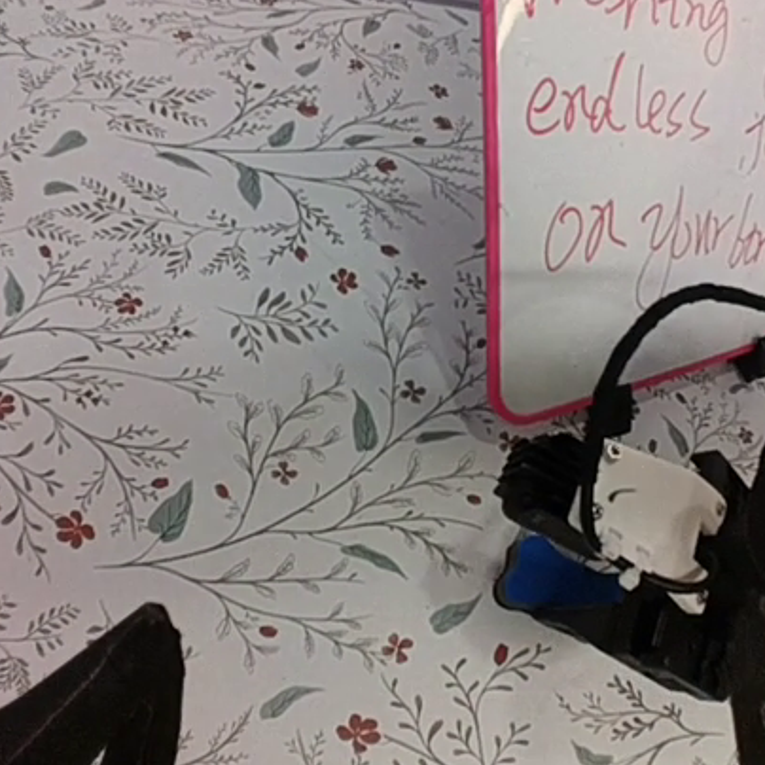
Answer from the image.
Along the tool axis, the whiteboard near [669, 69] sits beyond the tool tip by 30.1 cm.
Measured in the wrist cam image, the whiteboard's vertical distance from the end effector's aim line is 7.2 cm up.
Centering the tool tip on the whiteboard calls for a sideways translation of 12.0 cm right.
